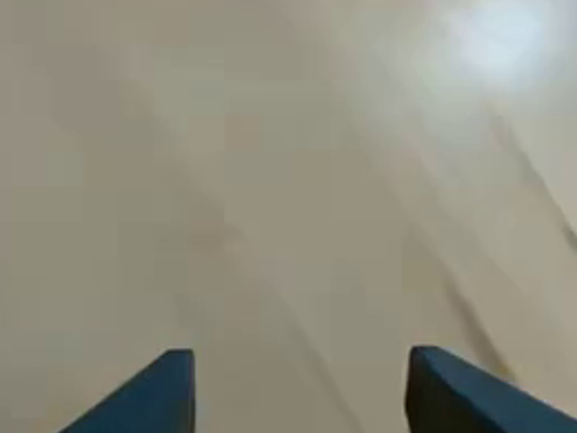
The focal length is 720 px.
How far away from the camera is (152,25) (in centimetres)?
19.7

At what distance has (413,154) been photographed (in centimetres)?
22.1

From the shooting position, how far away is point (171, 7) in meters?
0.20

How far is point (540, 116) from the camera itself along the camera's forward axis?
24.7cm

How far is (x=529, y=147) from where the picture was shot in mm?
241

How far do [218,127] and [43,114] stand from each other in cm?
4.6

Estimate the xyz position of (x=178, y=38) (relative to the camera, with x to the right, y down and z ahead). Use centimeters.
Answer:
(-3.1, -4.9, 19.9)

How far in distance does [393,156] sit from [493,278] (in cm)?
4.9

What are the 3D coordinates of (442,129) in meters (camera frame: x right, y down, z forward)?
(0.048, -0.027, 0.228)

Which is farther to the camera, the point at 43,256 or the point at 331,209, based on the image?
the point at 331,209

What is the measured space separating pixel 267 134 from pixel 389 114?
4.2 centimetres

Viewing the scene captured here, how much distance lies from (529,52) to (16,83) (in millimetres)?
169

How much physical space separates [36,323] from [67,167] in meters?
0.04

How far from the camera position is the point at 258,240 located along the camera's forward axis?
0.19 meters

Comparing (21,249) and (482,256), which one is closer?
(21,249)

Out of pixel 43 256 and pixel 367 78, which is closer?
pixel 43 256

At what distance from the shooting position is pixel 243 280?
18.8 centimetres

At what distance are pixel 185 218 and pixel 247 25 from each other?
6.2cm

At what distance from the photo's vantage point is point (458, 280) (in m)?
0.22

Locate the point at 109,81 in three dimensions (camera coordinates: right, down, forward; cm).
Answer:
(-4.7, -3.5, 18.7)

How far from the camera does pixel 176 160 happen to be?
18.9 centimetres
